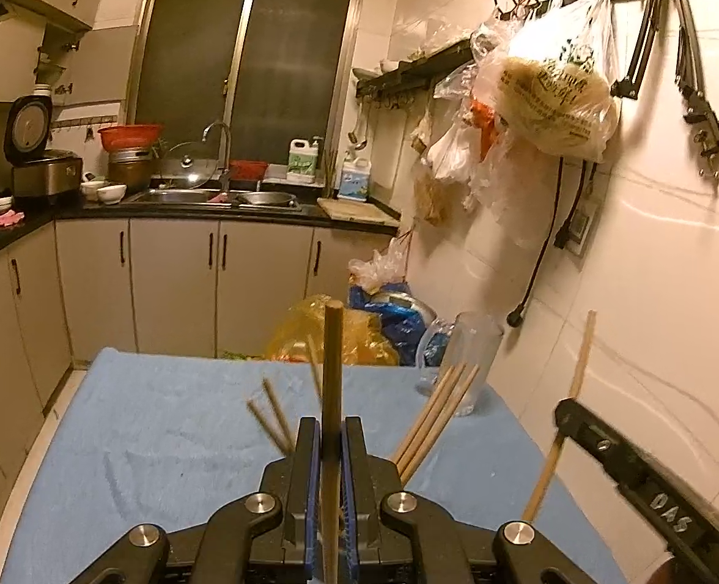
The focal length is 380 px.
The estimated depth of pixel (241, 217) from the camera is 136.4 cm.
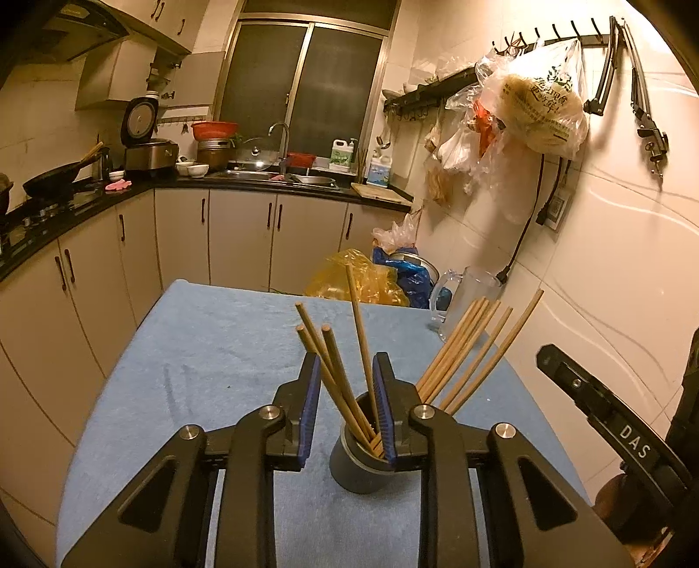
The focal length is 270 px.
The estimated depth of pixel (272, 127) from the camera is 152.6 cm.
